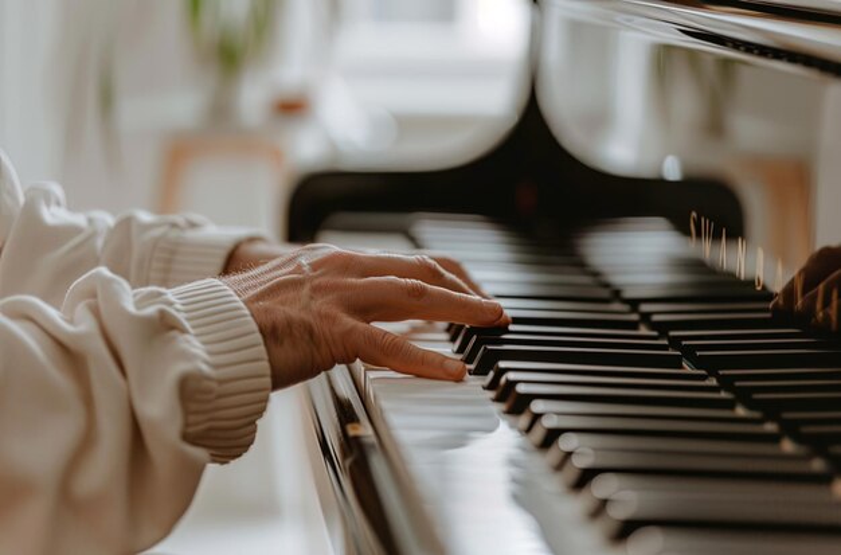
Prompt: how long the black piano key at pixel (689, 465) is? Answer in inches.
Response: That's around 3.3 inches.

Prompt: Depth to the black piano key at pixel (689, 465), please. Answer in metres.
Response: 0.710 metres, roughly.

